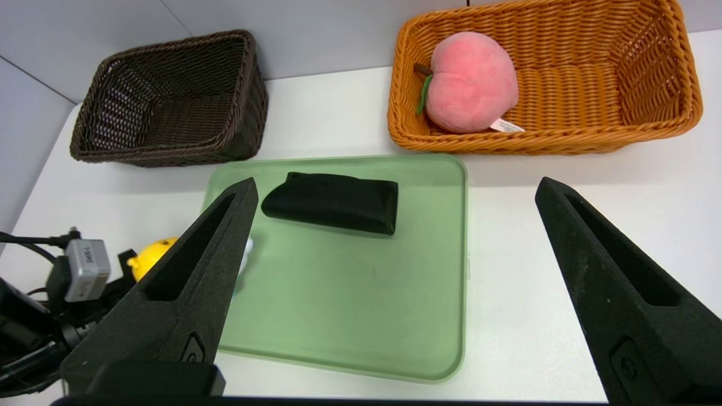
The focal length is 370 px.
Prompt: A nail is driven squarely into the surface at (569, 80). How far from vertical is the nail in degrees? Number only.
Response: 2

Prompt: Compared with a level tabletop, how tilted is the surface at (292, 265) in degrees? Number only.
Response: 0

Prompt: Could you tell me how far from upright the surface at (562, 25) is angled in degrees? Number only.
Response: 17

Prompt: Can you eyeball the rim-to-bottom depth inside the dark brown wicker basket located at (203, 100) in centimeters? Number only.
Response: 9.5

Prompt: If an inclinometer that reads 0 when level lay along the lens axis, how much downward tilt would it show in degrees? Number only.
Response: 61

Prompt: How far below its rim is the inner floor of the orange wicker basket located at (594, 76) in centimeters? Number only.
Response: 7.7

